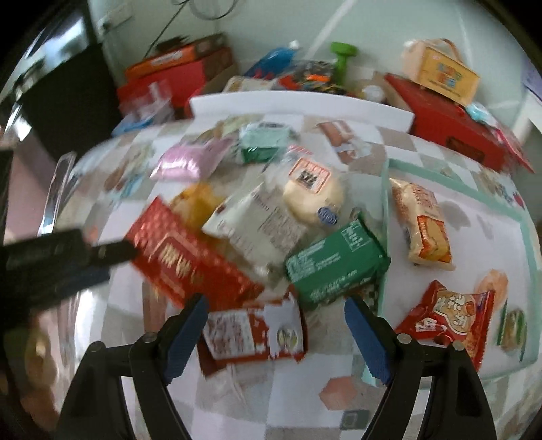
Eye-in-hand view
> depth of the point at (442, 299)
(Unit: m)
0.112 metres
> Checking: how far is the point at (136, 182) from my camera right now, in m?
0.245 metres
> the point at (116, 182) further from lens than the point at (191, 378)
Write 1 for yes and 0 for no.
1
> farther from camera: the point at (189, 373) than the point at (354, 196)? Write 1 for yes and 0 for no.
0
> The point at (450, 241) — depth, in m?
0.175 metres
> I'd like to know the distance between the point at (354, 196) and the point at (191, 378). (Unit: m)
0.240 metres
